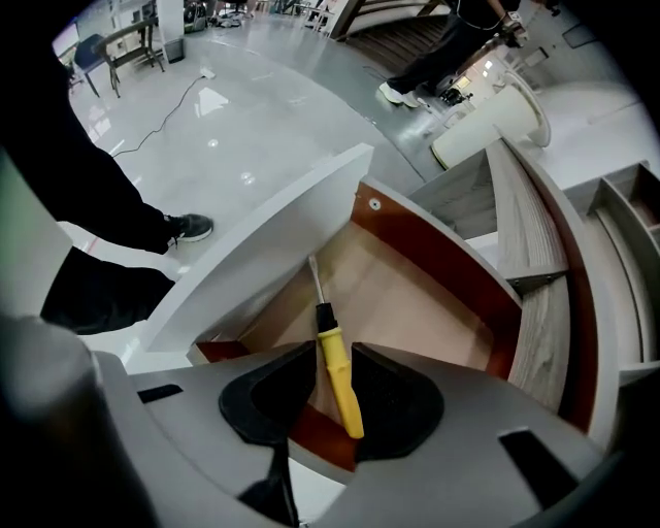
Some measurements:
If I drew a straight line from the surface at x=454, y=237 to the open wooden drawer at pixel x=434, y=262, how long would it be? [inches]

1.4 inches

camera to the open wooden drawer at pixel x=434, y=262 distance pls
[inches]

5.3 inches

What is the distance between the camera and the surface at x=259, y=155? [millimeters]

639 millimeters

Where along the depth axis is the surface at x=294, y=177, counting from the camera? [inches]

27.3 inches

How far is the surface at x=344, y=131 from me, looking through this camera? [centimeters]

72.6 centimeters

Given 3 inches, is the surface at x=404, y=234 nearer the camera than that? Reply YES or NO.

NO

